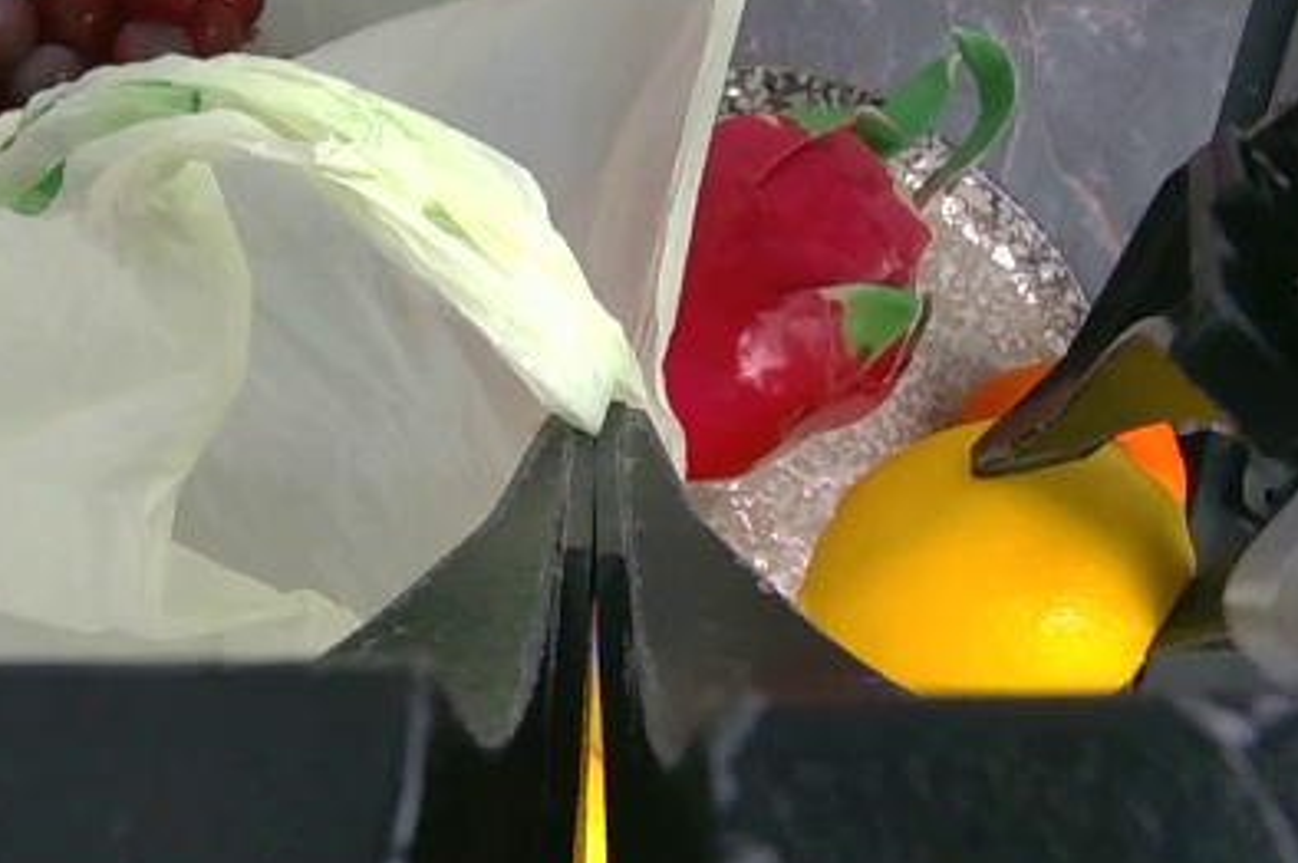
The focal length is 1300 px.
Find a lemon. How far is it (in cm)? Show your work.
Pixel: (1036, 584)
Opposite edges: (816, 554), (1191, 565)
Size in the image = sqrt((1191 - 816)^2 + (565 - 554)^2) = 375 px
Physical size: about 8.0 cm
Depth = focal length * physical size / size in the image = 1300 * 8.0 / 375 = 27.7 cm
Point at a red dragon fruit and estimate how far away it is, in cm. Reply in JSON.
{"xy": [802, 321], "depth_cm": 31.8}
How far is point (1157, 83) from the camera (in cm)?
53.2
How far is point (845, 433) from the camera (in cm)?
42.3
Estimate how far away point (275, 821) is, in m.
0.031
